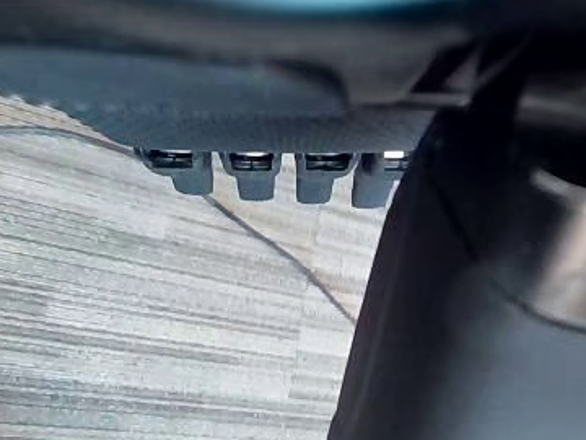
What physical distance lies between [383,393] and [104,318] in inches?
22.30

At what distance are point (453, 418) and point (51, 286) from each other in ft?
1.90

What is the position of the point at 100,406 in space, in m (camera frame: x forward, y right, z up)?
(0.555, -0.227, -0.220)

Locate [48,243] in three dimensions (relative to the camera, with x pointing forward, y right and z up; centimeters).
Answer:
(54.7, -27.4, -2.8)

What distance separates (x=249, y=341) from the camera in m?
0.62

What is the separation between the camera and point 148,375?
576 millimetres

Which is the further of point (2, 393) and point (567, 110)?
point (2, 393)

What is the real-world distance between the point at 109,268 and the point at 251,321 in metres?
0.19

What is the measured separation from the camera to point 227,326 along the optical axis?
0.62 meters

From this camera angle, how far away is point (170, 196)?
23.70 inches

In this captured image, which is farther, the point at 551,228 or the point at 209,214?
the point at 209,214

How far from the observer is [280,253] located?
650 millimetres

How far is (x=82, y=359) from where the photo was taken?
55.2 cm

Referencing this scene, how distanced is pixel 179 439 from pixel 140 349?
12.5 cm

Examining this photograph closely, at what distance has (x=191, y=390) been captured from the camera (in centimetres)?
59.4

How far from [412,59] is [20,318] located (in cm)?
58.8

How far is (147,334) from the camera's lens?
1.899 ft

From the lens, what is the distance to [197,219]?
61.1 centimetres

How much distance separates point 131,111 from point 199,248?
557 millimetres

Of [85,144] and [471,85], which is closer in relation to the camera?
[471,85]

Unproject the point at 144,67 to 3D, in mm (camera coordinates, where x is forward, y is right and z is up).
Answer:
(53, -16, 16)
